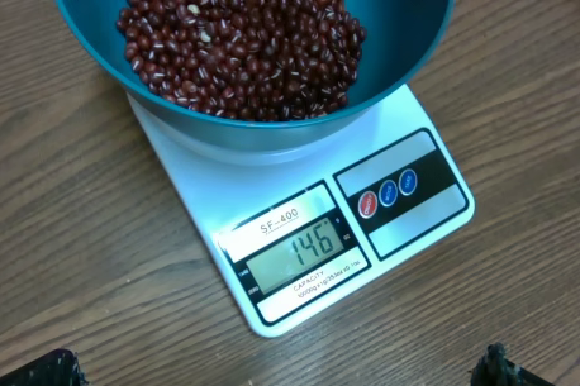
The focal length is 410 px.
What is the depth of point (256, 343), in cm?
22.8
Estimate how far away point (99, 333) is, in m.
0.220
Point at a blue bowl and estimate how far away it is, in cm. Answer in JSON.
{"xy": [405, 23], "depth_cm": 20.3}
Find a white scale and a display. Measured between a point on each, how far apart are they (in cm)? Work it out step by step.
White scale: pixel (315, 214), depth ≈ 22.7 cm
Display: pixel (313, 244), depth ≈ 22.5 cm
Difference in the image plane ≈ 1.7 cm
Depth difference = 22.7 - 22.5 = 0.2 cm
Straight-line distance = sqrt(difference in the image plane^2 + depth difference^2) = sqrt(1.7^2 + 0.2^2) = 1.7 cm
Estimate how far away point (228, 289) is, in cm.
23.3
